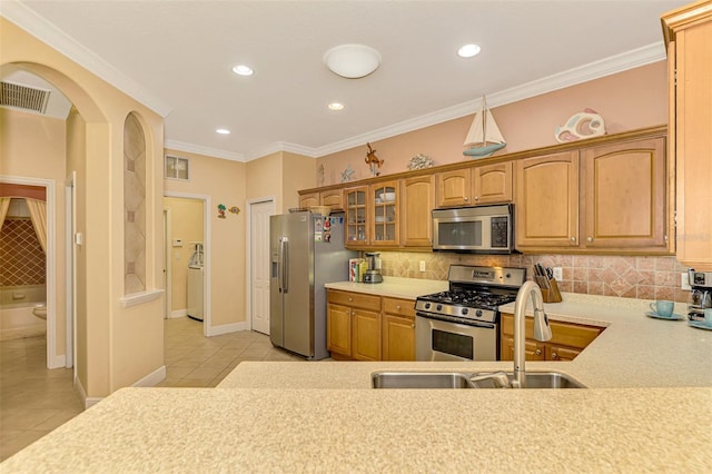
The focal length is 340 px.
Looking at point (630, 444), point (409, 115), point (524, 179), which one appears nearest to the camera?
point (630, 444)

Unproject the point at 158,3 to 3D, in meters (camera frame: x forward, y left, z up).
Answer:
(1.97, 1.14, 1.34)

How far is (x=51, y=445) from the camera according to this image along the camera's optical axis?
600mm

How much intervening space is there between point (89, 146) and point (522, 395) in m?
3.36

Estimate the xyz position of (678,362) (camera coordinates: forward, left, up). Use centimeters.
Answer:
(141, -133, -52)

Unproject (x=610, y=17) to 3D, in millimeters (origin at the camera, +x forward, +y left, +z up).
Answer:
(2098, -1555, 1344)

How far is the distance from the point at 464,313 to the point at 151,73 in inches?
125

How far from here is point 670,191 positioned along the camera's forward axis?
111 centimetres

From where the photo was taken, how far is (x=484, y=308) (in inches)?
104

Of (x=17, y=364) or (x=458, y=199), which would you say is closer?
(x=458, y=199)

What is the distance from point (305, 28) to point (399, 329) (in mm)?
2580

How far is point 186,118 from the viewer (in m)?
3.79

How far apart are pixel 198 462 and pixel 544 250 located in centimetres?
277

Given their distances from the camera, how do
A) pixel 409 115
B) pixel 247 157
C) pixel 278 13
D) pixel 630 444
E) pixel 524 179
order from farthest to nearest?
pixel 247 157 → pixel 409 115 → pixel 524 179 → pixel 278 13 → pixel 630 444

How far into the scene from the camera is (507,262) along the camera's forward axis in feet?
10.3

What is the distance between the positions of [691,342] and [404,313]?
6.44 ft

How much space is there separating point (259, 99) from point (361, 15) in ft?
5.11

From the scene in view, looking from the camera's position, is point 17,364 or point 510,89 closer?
point 510,89

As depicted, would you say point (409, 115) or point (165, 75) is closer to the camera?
point (165, 75)

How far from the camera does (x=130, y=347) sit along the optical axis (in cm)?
294

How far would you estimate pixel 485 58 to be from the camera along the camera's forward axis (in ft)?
8.38

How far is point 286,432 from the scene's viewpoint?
0.66m

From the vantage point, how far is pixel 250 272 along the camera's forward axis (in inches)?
206
